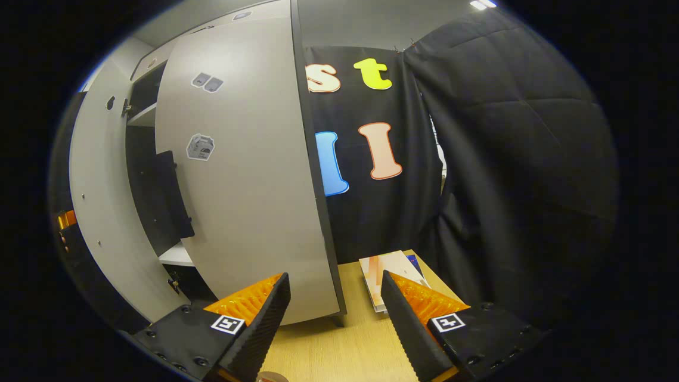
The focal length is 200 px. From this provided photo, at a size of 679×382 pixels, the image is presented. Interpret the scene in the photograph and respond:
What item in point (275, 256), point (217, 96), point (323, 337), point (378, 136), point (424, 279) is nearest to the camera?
point (217, 96)

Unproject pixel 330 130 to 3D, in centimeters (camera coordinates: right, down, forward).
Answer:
(-3.8, -30.4, 79.4)

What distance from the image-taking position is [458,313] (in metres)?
0.061

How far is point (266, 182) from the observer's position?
26.9 centimetres

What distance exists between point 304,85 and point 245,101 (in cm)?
9.7

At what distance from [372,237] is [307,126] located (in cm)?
74.2

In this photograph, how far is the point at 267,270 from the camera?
29.2 centimetres

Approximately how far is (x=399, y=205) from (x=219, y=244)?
82.8 cm

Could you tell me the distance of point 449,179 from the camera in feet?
2.859

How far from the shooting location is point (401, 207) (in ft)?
3.019

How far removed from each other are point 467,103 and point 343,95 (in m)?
0.574

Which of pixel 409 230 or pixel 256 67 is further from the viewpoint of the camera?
pixel 409 230

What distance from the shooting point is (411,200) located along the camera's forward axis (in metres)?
0.912

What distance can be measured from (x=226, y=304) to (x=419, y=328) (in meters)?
0.108

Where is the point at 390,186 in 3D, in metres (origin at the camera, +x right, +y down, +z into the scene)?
(0.247, -0.026, 0.885)

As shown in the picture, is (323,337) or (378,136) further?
(378,136)

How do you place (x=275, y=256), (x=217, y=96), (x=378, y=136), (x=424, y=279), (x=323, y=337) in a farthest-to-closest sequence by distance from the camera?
(x=378, y=136) > (x=424, y=279) > (x=323, y=337) > (x=275, y=256) > (x=217, y=96)

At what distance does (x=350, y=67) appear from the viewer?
827 mm

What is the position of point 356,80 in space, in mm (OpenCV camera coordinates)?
(90, -660, 834)

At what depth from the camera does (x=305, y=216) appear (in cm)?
30.1

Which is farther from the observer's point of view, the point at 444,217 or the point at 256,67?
the point at 444,217

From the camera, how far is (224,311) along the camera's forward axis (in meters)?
0.071

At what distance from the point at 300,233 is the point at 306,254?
0.157 ft
